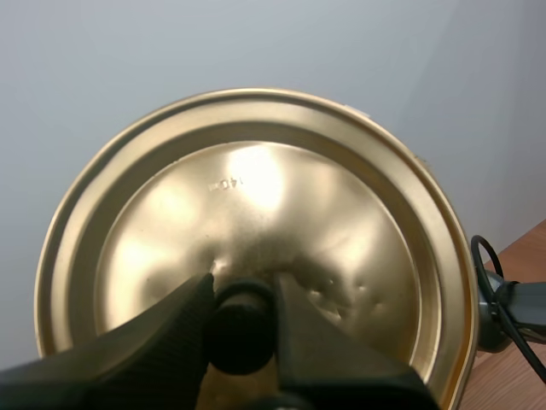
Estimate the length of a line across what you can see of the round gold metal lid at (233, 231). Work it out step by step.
True size ≈ 15.8 cm
Edge pixels: (59, 208), (469, 263)
Apparent size = √((469 − 59)² + (263 − 208)²) = 414 px
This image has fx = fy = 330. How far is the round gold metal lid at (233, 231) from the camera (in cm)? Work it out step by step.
Depth = focal length × true size / apparent size = 330 × 15.8 / 414 = 12.6 cm
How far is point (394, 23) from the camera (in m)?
0.461
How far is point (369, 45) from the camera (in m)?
0.459
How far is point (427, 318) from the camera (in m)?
0.131
